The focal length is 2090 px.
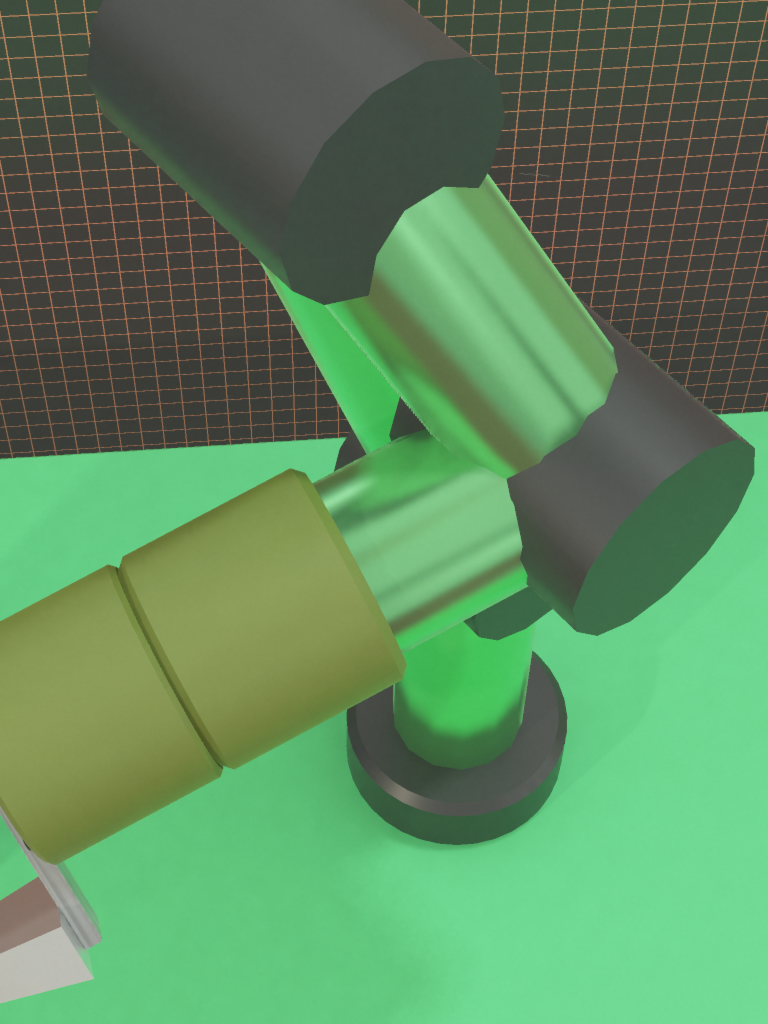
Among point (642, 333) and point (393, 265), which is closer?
point (393, 265)

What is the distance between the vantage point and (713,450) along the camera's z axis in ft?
1.843

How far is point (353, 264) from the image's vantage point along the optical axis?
51.4 centimetres

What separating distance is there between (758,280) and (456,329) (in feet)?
2.199

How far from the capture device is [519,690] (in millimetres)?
833

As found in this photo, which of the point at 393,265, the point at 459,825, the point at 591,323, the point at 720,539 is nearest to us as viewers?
the point at 393,265

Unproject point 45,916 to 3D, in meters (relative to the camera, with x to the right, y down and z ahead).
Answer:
(-0.097, 0.116, 0.598)

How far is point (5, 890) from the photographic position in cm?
86.8

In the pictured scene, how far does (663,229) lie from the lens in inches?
44.48

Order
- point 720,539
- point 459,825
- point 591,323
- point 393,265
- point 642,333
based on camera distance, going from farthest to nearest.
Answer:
point 642,333 > point 720,539 > point 459,825 > point 591,323 > point 393,265

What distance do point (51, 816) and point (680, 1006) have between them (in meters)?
0.370

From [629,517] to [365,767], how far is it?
34.0 cm

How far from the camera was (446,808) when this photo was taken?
85.6 cm

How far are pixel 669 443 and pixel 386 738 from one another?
0.341 m

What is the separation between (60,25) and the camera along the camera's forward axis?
97.5cm

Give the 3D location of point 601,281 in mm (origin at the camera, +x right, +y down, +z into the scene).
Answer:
(121, -128, 1161)

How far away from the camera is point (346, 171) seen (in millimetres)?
485

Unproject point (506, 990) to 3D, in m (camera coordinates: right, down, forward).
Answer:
(0.050, 0.194, 0.846)

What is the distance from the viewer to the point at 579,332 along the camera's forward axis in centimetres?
56.0

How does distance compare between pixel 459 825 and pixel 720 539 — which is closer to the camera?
pixel 459 825

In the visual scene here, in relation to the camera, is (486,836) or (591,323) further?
(486,836)

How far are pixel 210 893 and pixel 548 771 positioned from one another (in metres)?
0.149

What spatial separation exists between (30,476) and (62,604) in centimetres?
42.3
